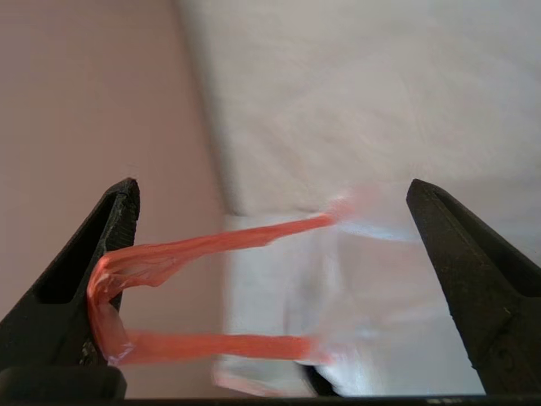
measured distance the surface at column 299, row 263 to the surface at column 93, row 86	27.5 inches
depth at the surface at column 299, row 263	34.5 inches
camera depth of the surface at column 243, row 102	42.1 inches
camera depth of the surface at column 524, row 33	23.0 inches
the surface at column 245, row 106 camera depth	41.8 inches
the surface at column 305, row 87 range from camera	35.4 inches
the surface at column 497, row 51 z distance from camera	24.0 inches
